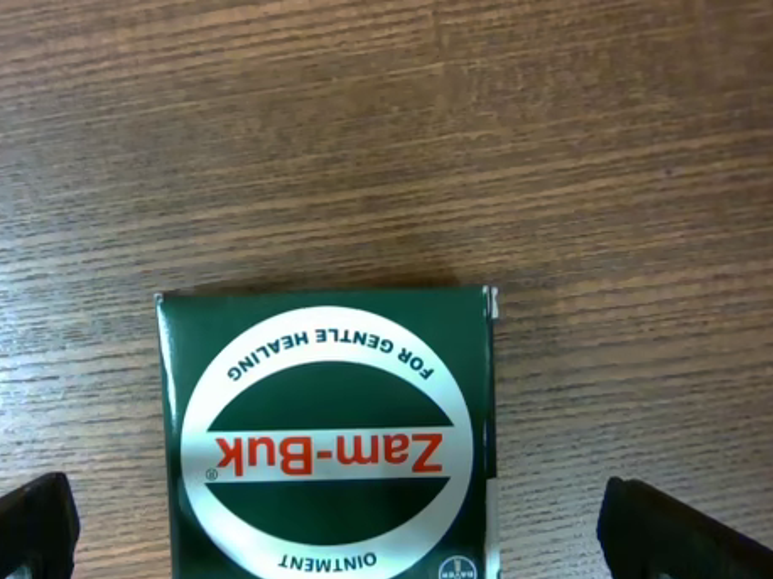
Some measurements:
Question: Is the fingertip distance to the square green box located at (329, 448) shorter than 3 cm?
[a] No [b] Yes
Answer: b

